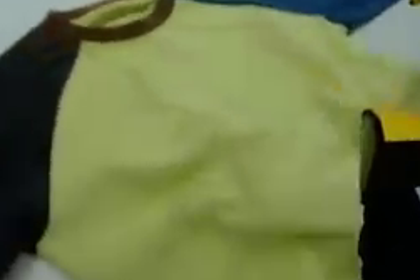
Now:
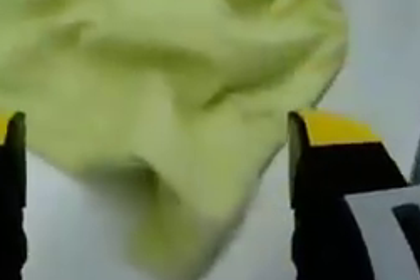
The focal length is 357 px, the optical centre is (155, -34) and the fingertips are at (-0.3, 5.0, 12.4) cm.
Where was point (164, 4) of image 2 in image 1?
[294, 164]
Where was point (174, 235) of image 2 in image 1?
out of view
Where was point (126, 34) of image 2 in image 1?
[265, 218]
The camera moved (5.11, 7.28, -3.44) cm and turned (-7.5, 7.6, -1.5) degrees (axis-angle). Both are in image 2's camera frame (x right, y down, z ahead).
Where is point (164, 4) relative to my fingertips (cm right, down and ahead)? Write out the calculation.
Same point in image 1: (294, 164)
Lens distortion: too large to triangulate
Estimated depth ~ 22.5 cm
Right of the camera = (x - centre x) * depth / focal length = (164 - 155) * 22.5 / 357 = 0.6 cm
Down from the camera = (y - centre y) * depth / focal length = (4 - (-34)) * 22.5 / 357 = 2.4 cm
From the fingertips = (right, down, depth) - fingertips = (0.6, 2.4, 22.5) - (-0.3, 5.0, 12.4) = (0.9, -2.6, 10.1) cm
Between the fingers? no
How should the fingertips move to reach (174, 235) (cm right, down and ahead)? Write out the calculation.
Same point in image 1: out of view, so can't triangulate
Estimated depth ~ 12.4 cm
Right of the camera ~ 0.8 cm
Down from the camera ~ 11.8 cm
From the fingertips = (right, down, depth) - fingertips = (0.8, 11.8, 12.4) - (-0.3, 5.0, 12.4) = (1.1, 6.8, 0.0) cm
Between the fingers? no
